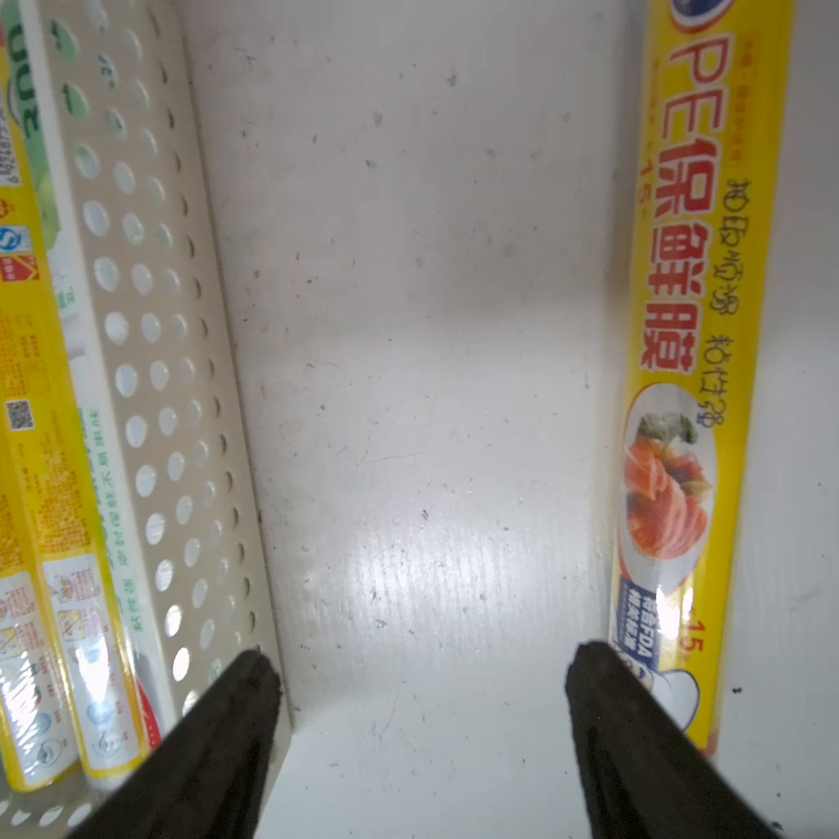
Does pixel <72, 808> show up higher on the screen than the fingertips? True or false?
false

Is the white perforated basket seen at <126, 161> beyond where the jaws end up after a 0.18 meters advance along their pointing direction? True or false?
false

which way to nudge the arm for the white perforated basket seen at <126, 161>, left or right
left

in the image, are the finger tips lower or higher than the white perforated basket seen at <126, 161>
lower

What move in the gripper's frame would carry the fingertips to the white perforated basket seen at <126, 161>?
left 0.093 meters, up 0.088 meters, forward 0.099 meters

